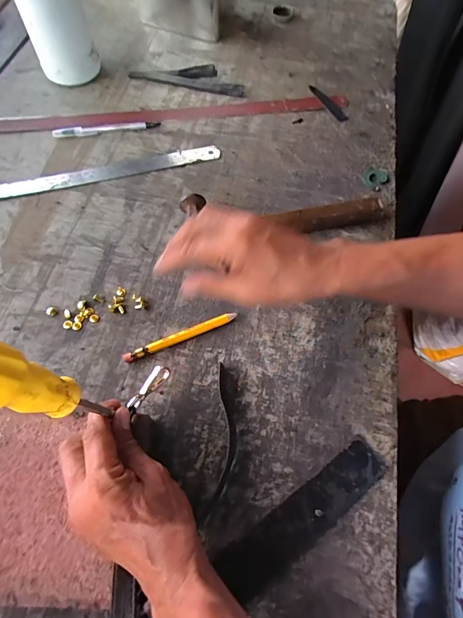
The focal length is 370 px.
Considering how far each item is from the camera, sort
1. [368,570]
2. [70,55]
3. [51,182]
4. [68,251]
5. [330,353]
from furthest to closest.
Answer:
[70,55], [51,182], [68,251], [330,353], [368,570]

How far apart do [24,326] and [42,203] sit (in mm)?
174

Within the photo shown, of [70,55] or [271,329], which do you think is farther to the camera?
[70,55]

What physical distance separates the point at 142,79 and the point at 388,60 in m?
0.422

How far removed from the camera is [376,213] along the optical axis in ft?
1.475

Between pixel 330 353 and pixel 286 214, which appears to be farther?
pixel 286 214

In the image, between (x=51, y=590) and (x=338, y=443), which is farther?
(x=338, y=443)

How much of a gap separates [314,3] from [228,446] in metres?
0.819

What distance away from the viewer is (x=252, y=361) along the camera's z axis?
0.375 meters

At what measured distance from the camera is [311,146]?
52.7 centimetres

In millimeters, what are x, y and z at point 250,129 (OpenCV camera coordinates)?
(28, -263, 540)

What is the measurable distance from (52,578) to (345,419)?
0.883 ft

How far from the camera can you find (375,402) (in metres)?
0.357

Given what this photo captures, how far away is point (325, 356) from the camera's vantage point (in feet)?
1.237

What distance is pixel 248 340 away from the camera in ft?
1.264

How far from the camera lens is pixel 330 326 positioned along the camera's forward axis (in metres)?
0.394

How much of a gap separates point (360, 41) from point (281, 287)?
0.604m

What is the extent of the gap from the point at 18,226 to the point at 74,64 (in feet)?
0.952

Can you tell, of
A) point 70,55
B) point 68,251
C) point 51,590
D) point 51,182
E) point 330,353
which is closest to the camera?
point 51,590

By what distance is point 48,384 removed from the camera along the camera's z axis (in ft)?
0.606

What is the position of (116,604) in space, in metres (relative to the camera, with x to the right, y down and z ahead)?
(-0.083, 0.212, 0.265)

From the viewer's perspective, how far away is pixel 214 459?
1.083 ft

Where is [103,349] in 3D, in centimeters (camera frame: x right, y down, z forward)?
(-13.2, 4.2, 37.7)
